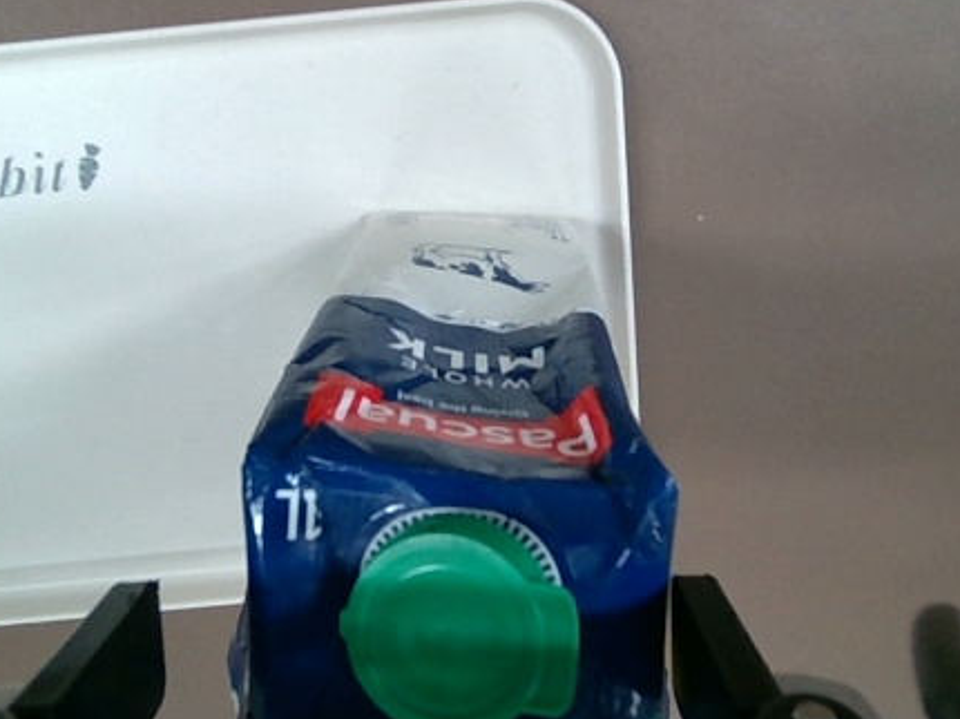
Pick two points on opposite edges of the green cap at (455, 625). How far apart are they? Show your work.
Physical span ≈ 3.4 cm
Endpoints: (349, 653), (570, 596)
Span in pixels = √((570 - 349)² + (653 - 596)²) = 228 px
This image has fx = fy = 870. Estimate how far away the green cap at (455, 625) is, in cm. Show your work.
Distance from the camera = focal length · physical span / span in pixels = 870 · 3.4 / 228 = 13.0 cm
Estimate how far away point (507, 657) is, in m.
0.13
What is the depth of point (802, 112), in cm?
31.9
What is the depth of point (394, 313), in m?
0.21
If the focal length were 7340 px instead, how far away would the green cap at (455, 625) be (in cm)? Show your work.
Distance from the camera = focal length · physical span / span in pixels = 7340 · 3.4 / 228 = 109.5 cm
